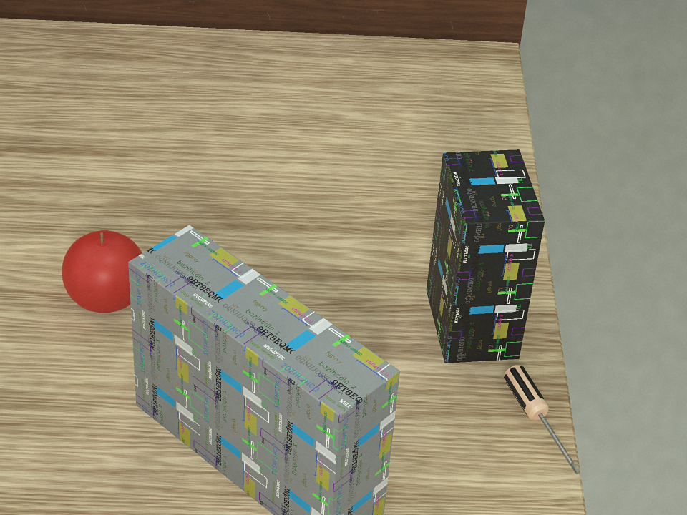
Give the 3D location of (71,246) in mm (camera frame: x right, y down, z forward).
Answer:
(-234, -10, 1302)

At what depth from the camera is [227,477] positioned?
1.190 metres

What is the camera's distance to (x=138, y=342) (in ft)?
3.898

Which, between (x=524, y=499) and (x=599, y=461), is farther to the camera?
(x=599, y=461)

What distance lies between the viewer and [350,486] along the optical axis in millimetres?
1101

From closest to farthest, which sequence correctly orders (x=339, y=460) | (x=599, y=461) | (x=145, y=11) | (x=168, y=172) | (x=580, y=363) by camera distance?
(x=339, y=460)
(x=168, y=172)
(x=145, y=11)
(x=599, y=461)
(x=580, y=363)

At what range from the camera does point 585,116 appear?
297.0 cm

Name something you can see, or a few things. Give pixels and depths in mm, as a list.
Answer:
- box [483, 254]: 1219 mm

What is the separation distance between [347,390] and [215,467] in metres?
0.195

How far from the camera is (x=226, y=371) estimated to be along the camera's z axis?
3.648ft

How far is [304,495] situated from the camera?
1118 mm

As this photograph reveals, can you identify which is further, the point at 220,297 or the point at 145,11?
the point at 145,11

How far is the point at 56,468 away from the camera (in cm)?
119.0

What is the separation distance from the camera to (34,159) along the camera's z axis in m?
1.478

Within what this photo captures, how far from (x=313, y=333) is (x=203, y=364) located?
0.096 metres

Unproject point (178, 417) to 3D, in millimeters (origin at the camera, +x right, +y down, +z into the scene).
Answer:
(-131, 127, 1200)

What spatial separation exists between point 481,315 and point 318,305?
0.159m

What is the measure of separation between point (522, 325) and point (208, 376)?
0.293m
